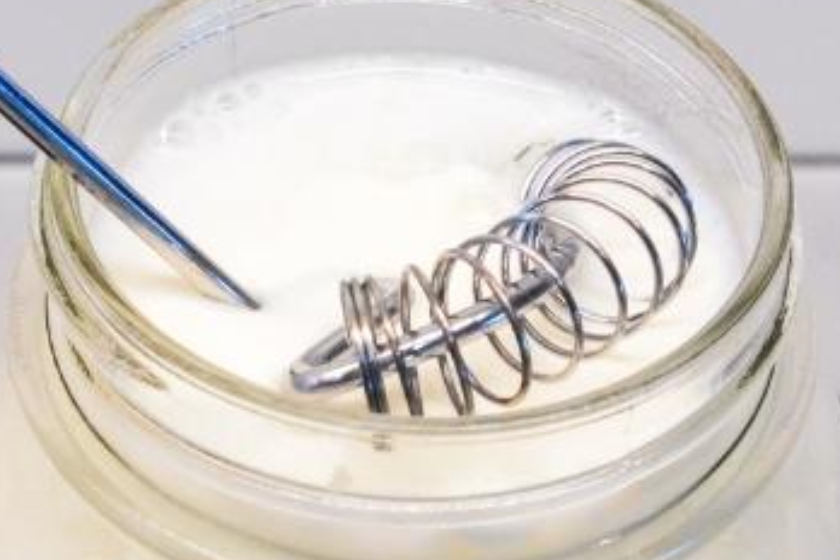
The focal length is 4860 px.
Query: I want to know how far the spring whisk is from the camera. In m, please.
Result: 0.518 metres or so.
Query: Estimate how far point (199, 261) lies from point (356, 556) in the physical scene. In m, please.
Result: It's about 0.044 metres.
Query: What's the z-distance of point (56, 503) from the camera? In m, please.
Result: That's 0.526 metres.
